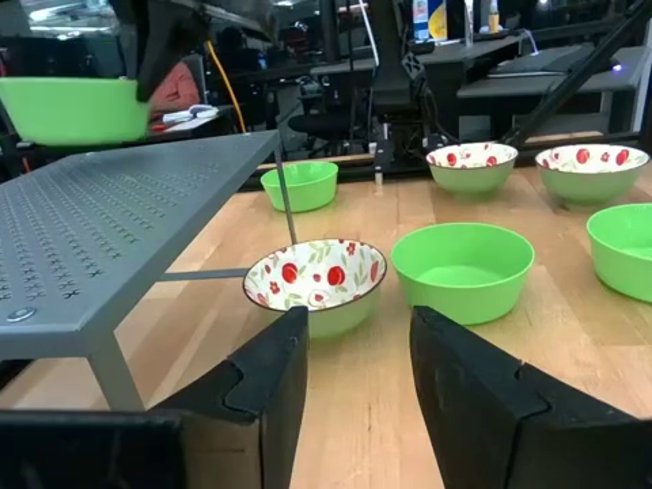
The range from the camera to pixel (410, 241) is 432 mm.
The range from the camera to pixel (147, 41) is 348 mm.
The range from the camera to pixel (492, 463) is 66 mm.
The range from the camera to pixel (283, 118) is 2921 mm.
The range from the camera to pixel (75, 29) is 2600 mm.
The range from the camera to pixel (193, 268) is 541 mm.
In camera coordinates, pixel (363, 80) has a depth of 1166 mm.
